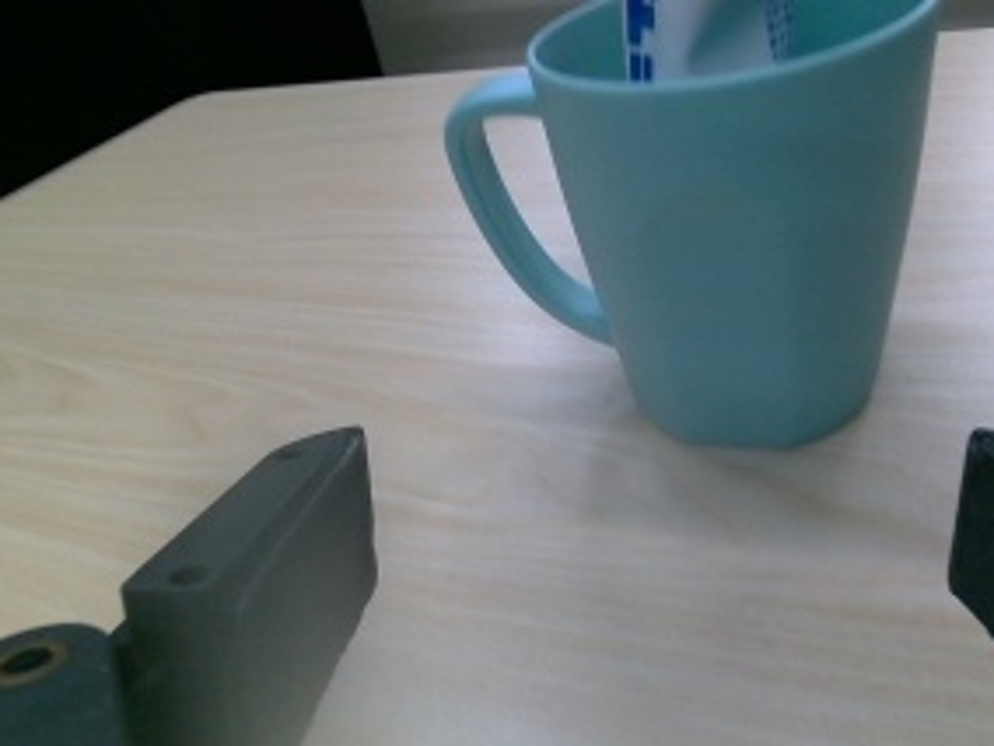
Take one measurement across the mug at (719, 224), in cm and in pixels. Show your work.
Actual span ≈ 11.1 cm
Edge pixels: (477, 224), (908, 224)
Span in the image = 908 - 477 = 431 px
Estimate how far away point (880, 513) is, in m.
0.181
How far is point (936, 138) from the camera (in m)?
0.319
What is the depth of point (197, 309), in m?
0.333
